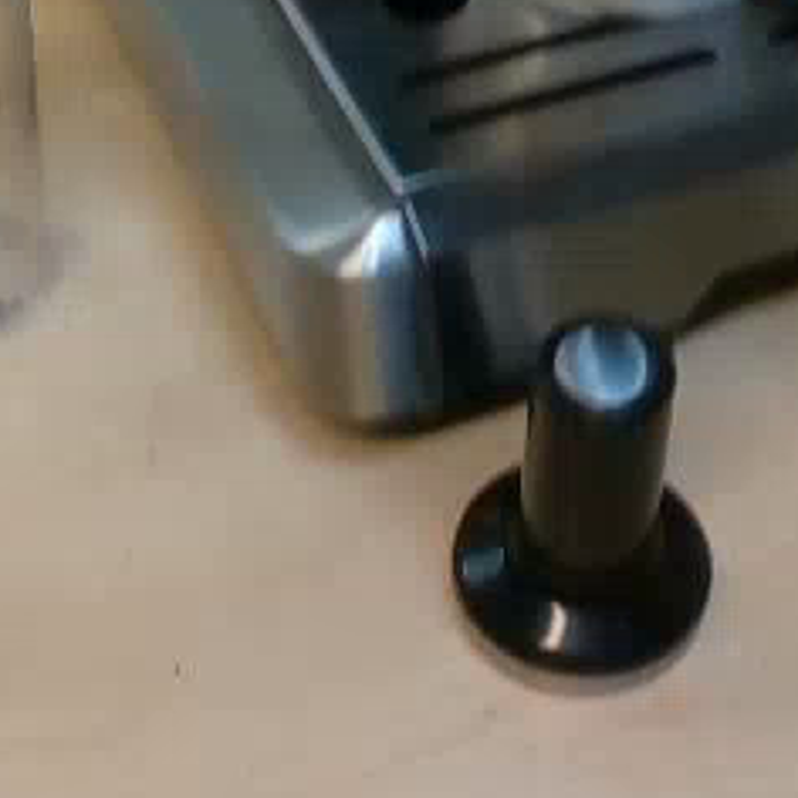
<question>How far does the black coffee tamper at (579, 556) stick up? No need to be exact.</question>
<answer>3 inches</answer>
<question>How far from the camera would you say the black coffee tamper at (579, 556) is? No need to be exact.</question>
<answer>15 inches</answer>
